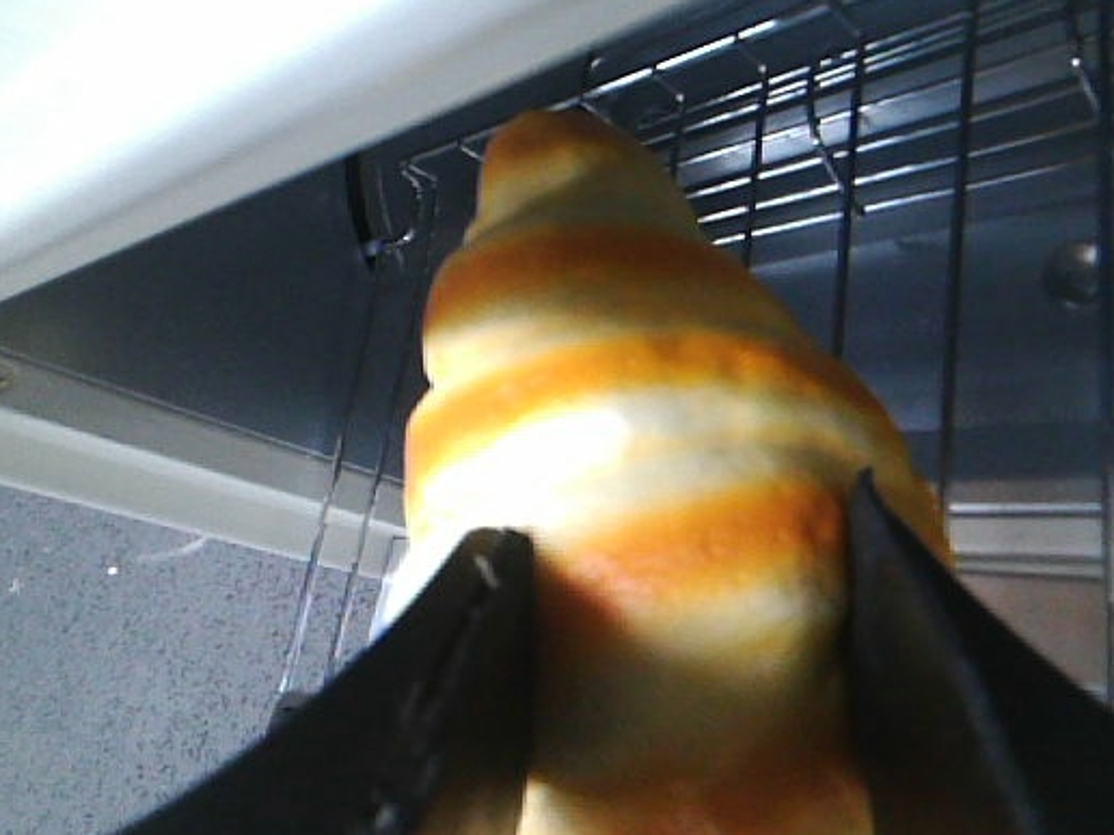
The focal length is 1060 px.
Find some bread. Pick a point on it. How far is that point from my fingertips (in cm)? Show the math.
Where the fingertips would meet: at (689, 603), depth ≈ 11.7 cm
Bread: at (629, 406), depth ≈ 10.5 cm
Ahead = object depth - fingertip depth = 10.5 - 11.7 = -1.2 cm
Right of the fingertips ≈ -0.6 cm
Down from the fingertips ≈ -2.3 cm
Distance = sqrt(ahead^2 + right^2 + down^2) = sqrt((-1.2)^2 + (-0.6)^2 + (-2.3)^2) = 2.7 cm
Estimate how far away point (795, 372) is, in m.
0.115
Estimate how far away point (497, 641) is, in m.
0.096
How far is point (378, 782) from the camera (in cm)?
7.0
